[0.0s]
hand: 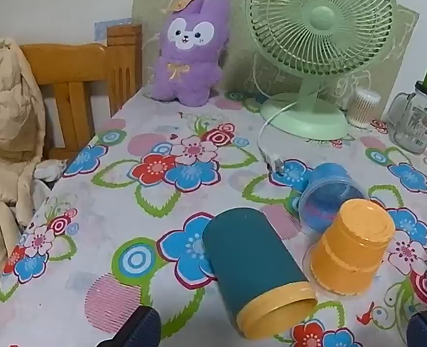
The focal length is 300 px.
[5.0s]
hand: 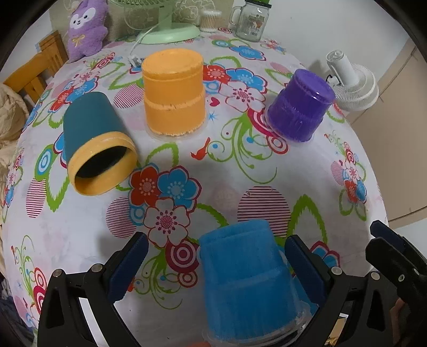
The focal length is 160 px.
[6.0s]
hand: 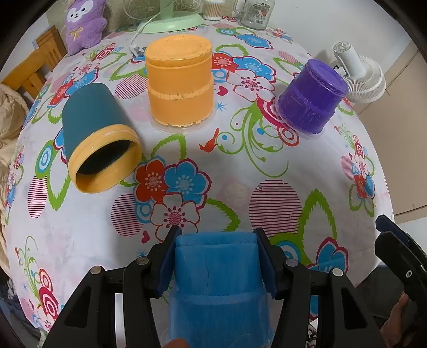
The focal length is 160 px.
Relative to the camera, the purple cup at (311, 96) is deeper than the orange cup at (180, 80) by 2.4 cm.
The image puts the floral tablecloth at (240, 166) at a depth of 15.3 cm.
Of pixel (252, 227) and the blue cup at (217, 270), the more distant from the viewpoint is pixel (252, 227).
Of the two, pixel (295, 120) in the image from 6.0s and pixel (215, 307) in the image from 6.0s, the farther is pixel (295, 120) in the image from 6.0s.
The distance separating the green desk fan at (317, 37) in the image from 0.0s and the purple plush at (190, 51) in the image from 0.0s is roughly 24.2 cm.
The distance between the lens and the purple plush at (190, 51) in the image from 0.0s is 51.9 cm.
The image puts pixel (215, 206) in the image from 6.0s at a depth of 14.0 cm.
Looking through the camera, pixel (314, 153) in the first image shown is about 45.8 cm away.
